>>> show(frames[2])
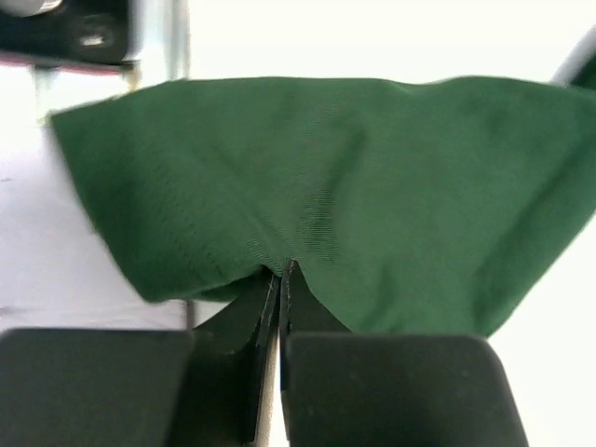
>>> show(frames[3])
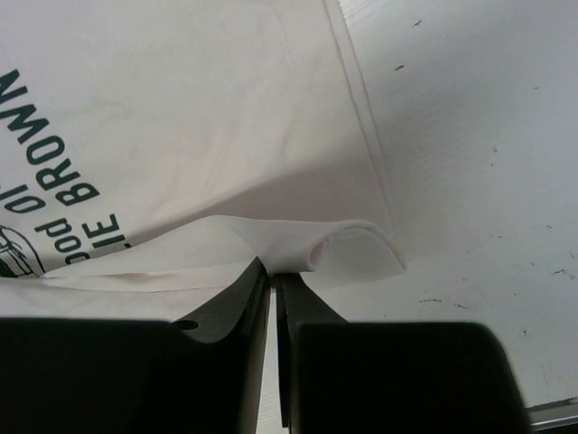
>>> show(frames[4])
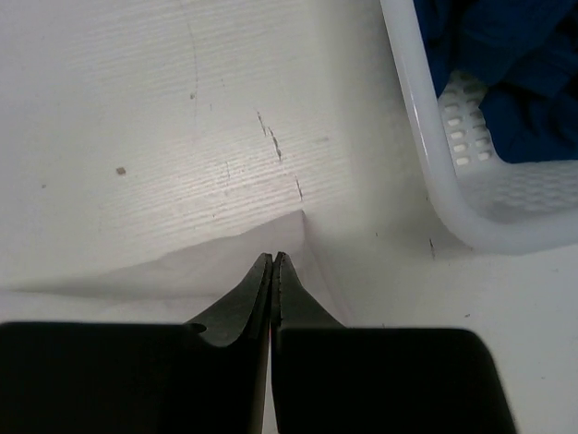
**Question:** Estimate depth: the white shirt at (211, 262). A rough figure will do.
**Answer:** Approximately 26 centimeters

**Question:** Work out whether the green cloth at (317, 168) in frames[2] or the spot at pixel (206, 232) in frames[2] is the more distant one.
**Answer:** The green cloth at (317, 168) in frames[2]

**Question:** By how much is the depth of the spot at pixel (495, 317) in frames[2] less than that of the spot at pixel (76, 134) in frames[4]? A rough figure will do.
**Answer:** 7 centimeters

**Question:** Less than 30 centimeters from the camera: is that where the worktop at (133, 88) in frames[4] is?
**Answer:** Yes

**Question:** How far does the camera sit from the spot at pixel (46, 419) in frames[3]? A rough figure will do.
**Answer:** Approximately 3 centimeters

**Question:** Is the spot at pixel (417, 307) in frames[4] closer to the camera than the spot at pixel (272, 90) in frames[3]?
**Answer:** No

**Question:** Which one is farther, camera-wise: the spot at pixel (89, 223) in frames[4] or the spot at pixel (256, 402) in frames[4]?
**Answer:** The spot at pixel (89, 223) in frames[4]

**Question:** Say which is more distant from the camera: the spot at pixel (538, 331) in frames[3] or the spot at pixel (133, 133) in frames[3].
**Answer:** The spot at pixel (538, 331) in frames[3]

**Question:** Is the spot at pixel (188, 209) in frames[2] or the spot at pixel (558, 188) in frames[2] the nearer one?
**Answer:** The spot at pixel (188, 209) in frames[2]

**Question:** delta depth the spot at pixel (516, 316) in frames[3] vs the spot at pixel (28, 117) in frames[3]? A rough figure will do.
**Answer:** Approximately 3 centimeters

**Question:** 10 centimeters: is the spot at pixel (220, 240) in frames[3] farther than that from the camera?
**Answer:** Yes

